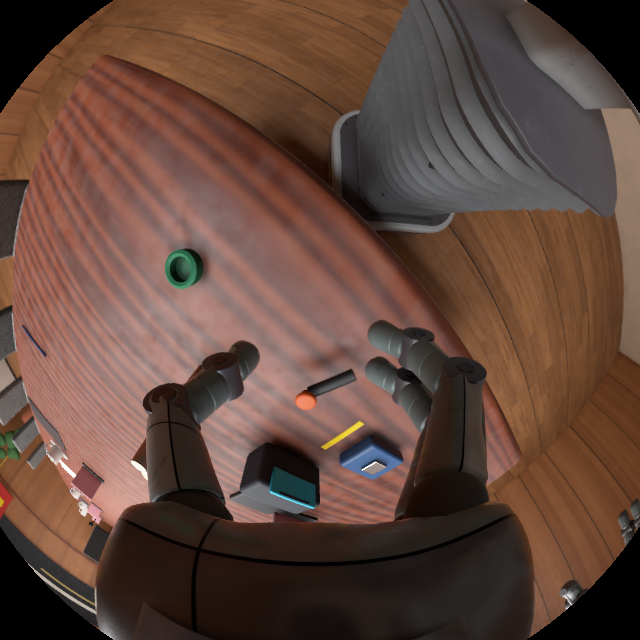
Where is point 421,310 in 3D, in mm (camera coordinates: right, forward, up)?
(131, 277, 12)

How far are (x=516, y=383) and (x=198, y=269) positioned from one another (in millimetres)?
2138

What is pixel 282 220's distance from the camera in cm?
23.7

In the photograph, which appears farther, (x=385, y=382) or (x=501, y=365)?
(x=501, y=365)

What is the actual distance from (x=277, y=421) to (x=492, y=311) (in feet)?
4.494

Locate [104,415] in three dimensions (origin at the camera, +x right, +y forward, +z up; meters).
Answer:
(-0.538, 0.356, -0.238)

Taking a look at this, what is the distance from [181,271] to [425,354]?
0.926 feet

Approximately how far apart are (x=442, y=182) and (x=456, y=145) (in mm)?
105

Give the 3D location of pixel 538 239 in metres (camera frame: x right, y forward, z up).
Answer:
(1.427, 0.945, 0.526)

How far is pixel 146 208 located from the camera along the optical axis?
21.9 centimetres

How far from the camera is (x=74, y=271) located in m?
0.237

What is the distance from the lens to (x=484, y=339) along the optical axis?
3.861ft

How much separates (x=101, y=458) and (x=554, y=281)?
8.914 ft

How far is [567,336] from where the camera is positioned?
121.3 centimetres

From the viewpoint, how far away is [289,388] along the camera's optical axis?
1.029 feet

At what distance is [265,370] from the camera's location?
0.303 meters

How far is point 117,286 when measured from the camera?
0.253 meters

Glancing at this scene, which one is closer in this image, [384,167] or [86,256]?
[86,256]

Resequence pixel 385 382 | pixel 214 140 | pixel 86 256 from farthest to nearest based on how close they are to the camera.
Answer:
1. pixel 86 256
2. pixel 214 140
3. pixel 385 382

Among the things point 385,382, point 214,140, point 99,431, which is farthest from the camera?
point 99,431

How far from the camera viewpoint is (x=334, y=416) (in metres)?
0.334

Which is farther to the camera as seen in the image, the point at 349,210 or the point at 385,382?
the point at 349,210

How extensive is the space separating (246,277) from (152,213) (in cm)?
16.5
